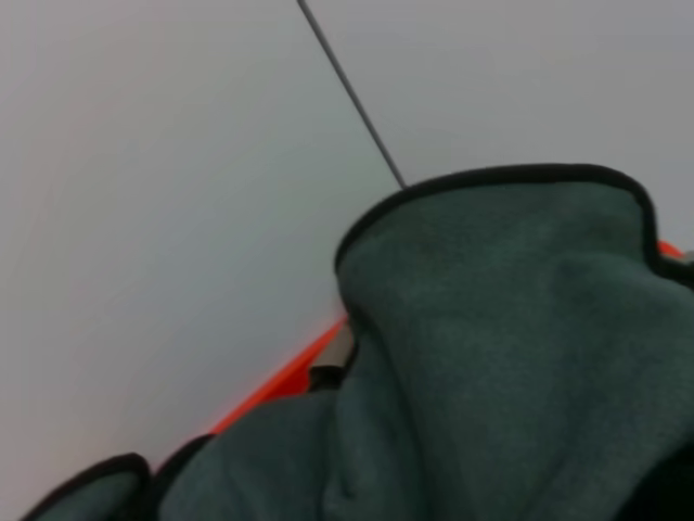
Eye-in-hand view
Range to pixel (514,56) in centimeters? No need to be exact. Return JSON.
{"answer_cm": 36}
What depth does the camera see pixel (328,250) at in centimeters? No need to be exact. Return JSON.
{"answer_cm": 33}
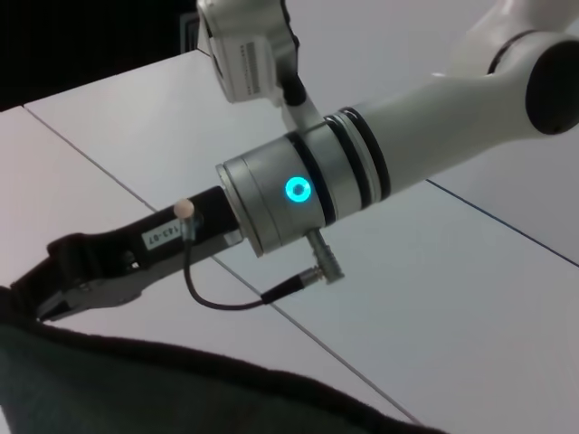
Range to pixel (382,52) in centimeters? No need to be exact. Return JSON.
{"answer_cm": 85}
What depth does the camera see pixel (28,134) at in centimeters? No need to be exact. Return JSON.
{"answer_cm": 82}
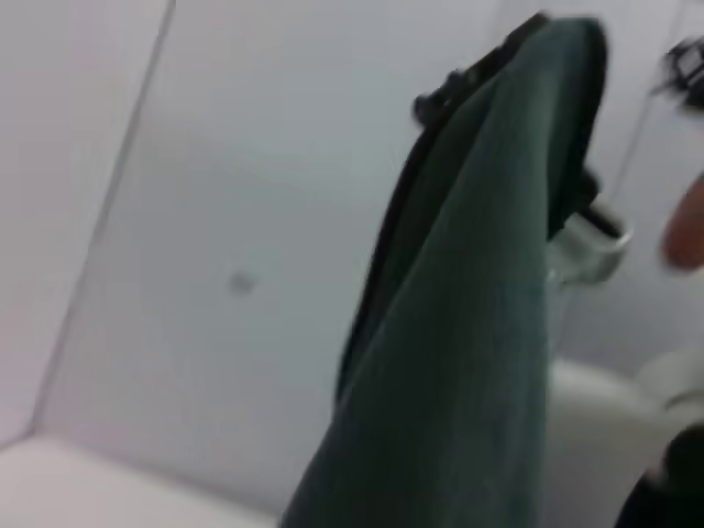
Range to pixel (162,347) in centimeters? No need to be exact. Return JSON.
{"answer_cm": 83}
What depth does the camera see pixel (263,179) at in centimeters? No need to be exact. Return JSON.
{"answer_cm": 81}
